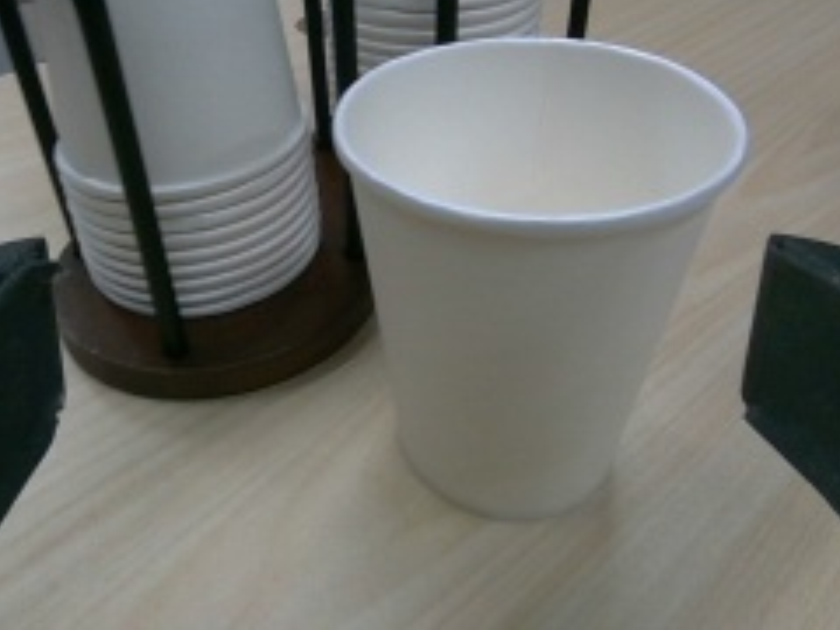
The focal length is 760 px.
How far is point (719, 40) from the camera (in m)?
0.40
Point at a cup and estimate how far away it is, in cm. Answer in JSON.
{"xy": [537, 264], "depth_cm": 12.2}
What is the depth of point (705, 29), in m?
0.41
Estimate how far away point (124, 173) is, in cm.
17.0
